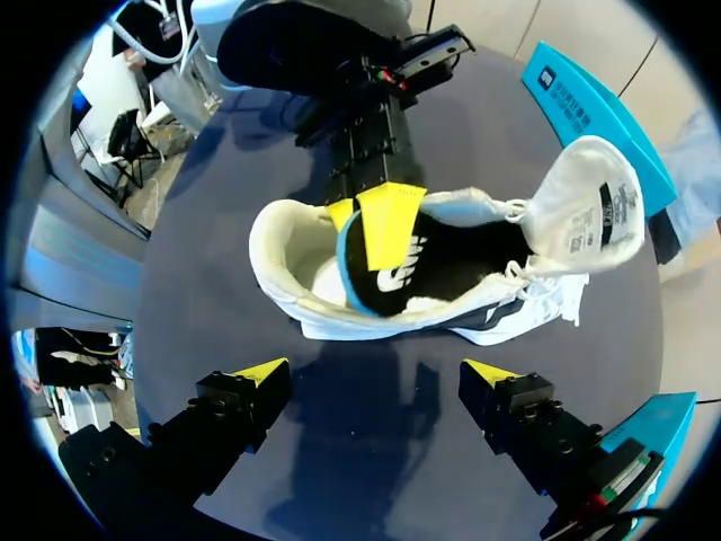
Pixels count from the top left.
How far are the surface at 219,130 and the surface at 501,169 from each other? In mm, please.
The surface at 501,169 lies at a distance from the surface at 219,130 of about 421 millimetres.
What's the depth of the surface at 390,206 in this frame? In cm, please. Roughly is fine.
The camera sees the surface at 390,206 at a depth of 9 centimetres.
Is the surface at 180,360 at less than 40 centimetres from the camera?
yes
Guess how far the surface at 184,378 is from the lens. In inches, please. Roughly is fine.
In this image, the depth of the surface at 184,378 is roughly 7 inches.
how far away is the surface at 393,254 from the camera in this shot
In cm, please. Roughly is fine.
The camera is separated from the surface at 393,254 by 10 centimetres.
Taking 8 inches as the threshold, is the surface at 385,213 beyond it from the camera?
no
